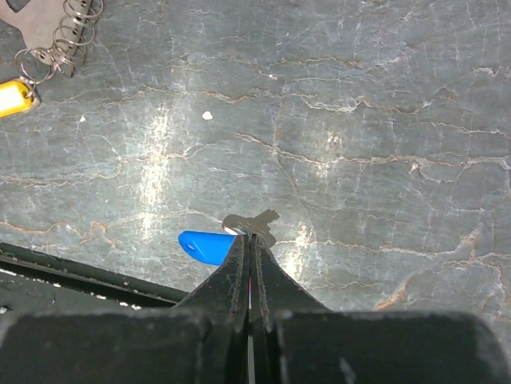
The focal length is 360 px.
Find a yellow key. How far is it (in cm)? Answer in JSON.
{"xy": [3, 100], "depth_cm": 27.4}
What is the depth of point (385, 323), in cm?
3.3
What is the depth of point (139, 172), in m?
0.29
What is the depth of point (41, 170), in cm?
29.4
